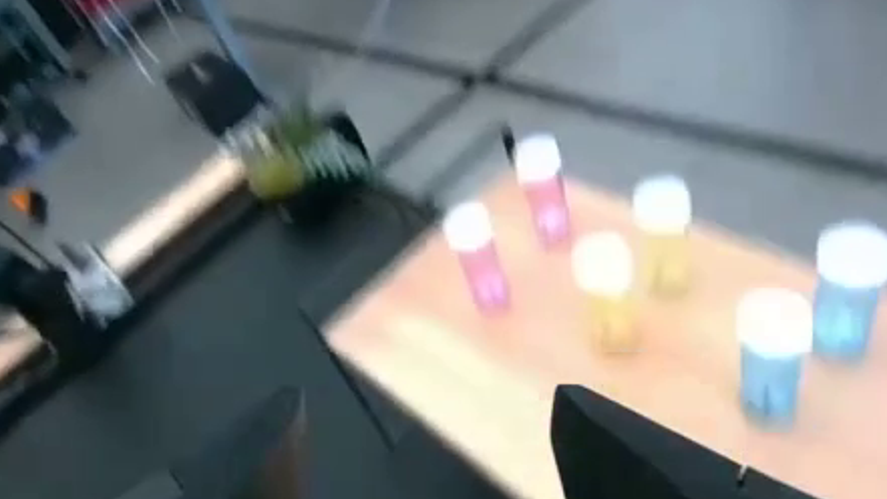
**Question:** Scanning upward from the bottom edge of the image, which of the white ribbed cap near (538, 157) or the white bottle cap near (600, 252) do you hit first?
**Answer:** the white bottle cap

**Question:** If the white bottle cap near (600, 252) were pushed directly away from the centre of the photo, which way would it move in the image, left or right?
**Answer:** right

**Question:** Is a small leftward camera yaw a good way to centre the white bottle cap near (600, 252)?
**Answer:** no

